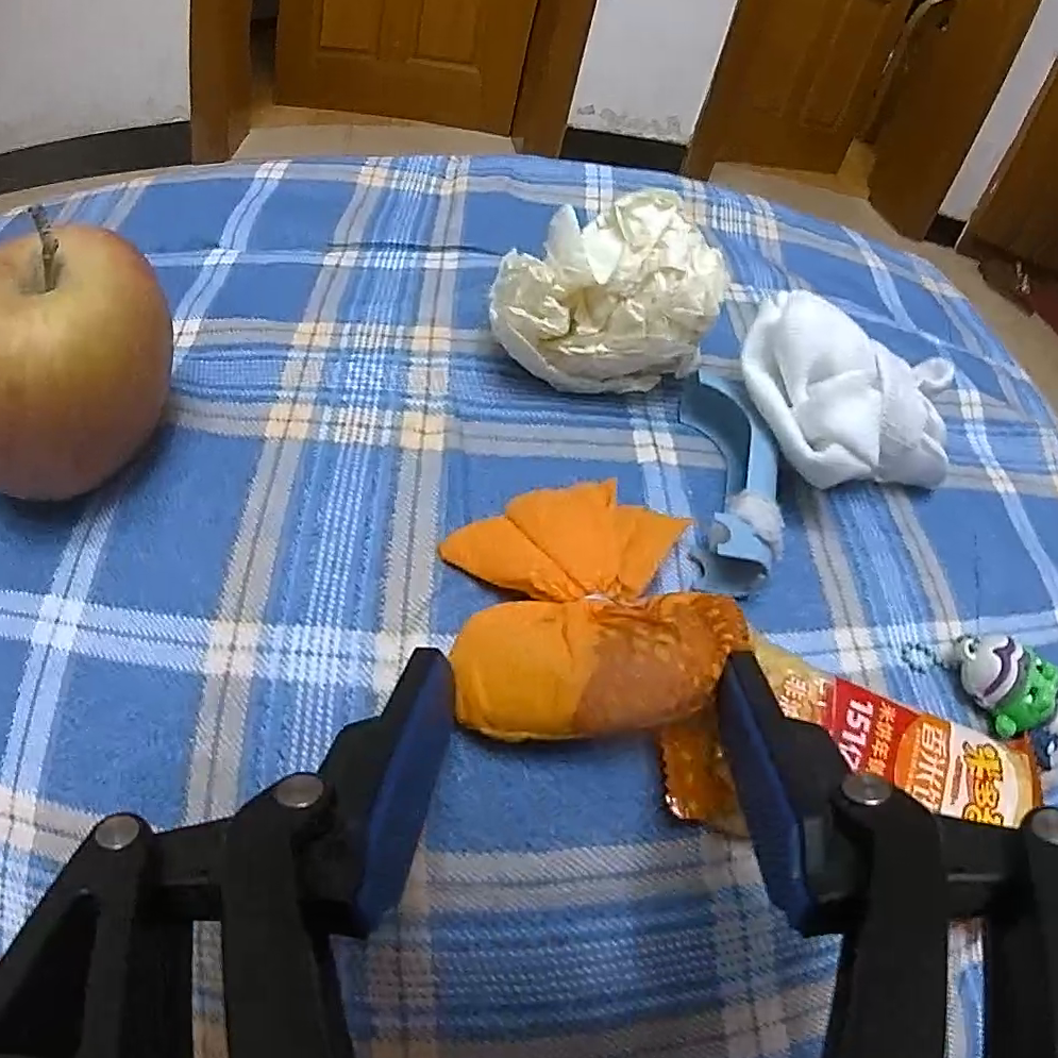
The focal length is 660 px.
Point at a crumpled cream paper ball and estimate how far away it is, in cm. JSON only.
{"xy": [608, 305], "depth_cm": 17.0}
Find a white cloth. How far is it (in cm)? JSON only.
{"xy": [842, 404], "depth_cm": 16.2}
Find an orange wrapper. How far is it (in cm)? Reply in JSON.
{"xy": [588, 683], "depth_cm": 11.4}
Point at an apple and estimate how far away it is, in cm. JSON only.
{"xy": [51, 363], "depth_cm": 9.9}
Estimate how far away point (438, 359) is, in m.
0.190
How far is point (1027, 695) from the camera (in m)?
0.142
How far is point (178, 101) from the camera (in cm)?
116.8
